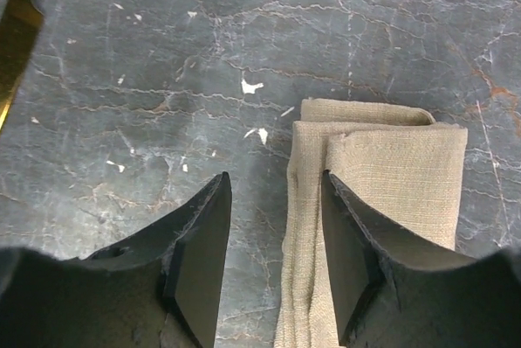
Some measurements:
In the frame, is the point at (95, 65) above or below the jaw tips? Above.
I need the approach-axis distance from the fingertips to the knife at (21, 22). Approx. 7.4 centimeters.
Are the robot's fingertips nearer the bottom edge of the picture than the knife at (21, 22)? Yes.
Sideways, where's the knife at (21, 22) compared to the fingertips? 12.2 centimeters left.
